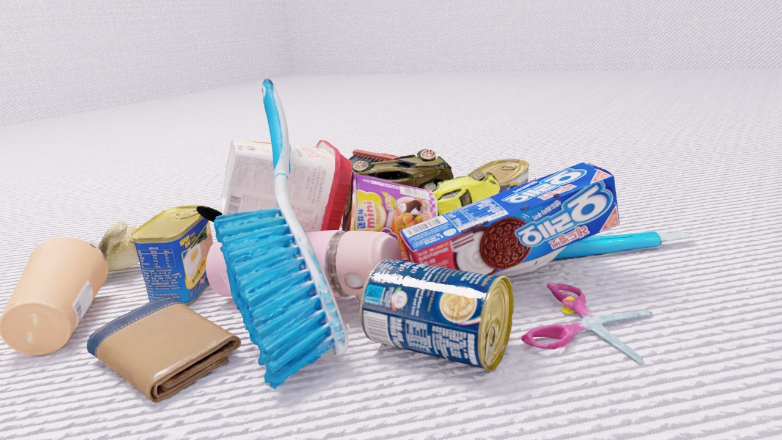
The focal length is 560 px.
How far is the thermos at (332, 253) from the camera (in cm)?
56.8
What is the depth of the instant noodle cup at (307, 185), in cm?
62.8
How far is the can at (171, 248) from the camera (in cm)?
62.3
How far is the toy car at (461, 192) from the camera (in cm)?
69.1
